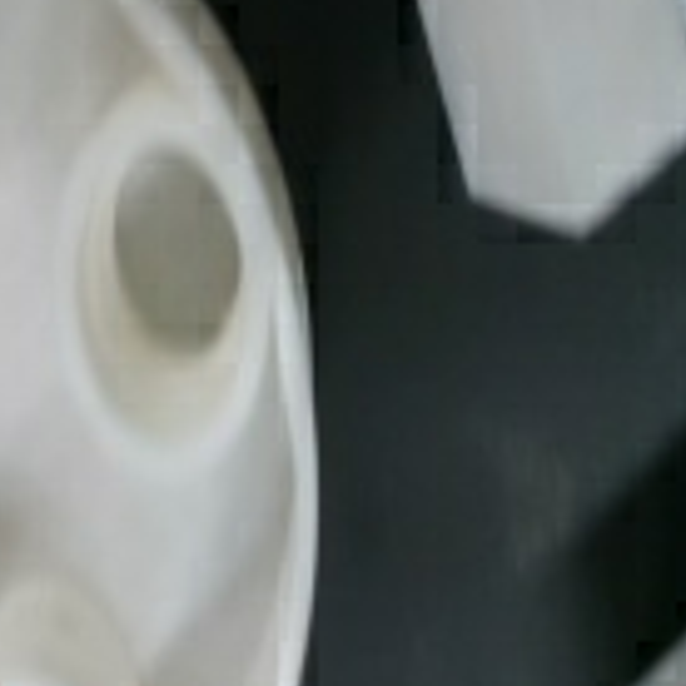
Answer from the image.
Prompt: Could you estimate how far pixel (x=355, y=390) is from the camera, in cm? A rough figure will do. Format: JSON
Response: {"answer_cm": 15}

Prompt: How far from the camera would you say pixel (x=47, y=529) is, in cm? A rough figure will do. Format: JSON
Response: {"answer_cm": 14}

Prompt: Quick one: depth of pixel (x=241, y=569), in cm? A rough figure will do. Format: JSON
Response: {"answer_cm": 14}

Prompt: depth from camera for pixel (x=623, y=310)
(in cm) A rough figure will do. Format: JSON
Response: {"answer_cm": 15}

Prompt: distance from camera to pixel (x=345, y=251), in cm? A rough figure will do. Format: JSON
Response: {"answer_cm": 14}

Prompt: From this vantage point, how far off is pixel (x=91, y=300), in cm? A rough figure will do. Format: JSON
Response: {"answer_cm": 12}

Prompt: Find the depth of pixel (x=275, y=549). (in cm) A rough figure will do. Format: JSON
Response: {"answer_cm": 14}

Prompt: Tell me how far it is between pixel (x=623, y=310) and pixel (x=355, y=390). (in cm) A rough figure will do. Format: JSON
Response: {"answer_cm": 5}

